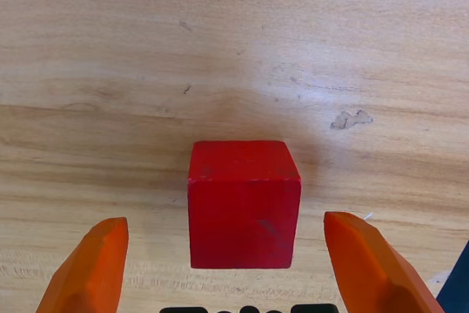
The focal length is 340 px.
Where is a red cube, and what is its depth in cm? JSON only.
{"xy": [244, 184], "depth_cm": 11.8}
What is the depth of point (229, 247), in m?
0.130
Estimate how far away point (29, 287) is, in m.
0.200
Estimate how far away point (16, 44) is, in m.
0.135
